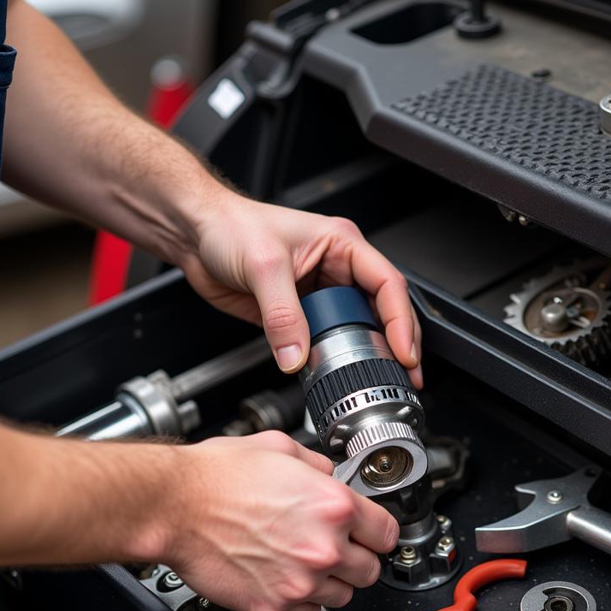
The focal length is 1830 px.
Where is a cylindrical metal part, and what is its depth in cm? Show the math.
Location: (361, 395)
Edges: (326, 290), (390, 491)
Size in pixels = √((390 − 326)² + (491 − 290)²) = 211 px
Physical size ≈ 11.6 cm
Distance from the camera = focal length × physical size ÷ size in pixels = 1830 × 11.6 ÷ 211 = 100.6 cm
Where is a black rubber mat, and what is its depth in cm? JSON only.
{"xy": [604, 159], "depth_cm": 100.1}
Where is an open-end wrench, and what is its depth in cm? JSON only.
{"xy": [580, 522], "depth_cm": 102.6}
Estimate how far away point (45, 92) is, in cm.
113.8
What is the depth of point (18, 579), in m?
1.045
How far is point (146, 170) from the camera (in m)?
1.137
